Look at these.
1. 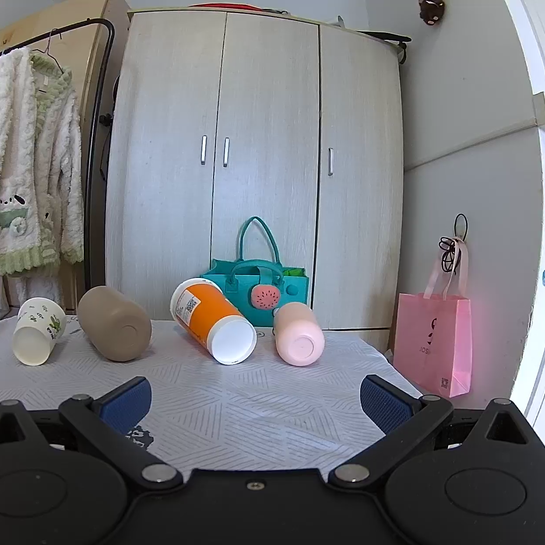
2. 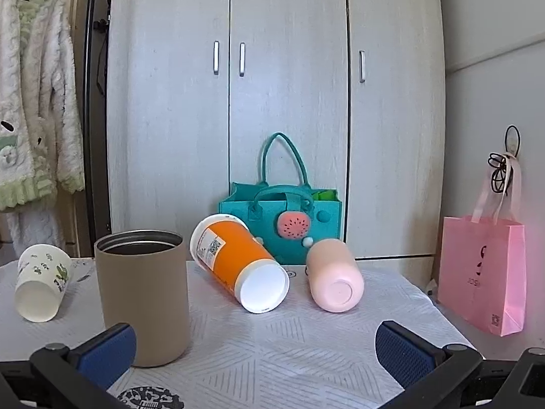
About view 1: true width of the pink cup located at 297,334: 5.8 centimeters
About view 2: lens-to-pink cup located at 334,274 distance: 39.0 centimeters
